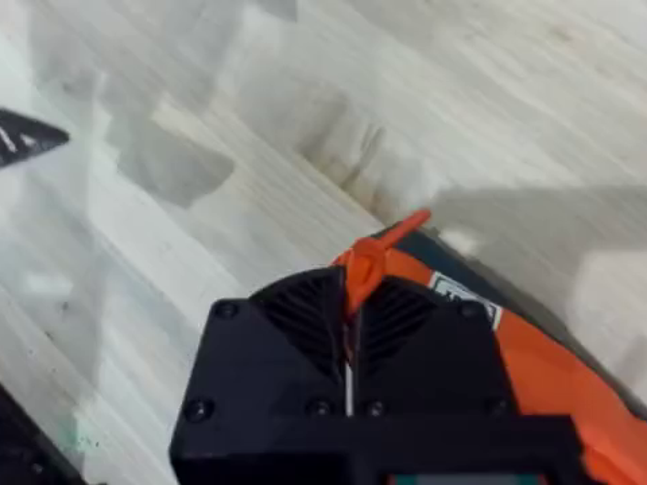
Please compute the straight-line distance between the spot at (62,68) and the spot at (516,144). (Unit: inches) I get 13 inches.
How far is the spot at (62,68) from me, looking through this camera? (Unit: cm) 37 centimetres.
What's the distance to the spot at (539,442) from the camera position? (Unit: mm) Approximately 101 millimetres.
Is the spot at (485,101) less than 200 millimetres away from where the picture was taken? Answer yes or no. No.
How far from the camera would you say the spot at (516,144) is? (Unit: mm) Depth: 278 millimetres.
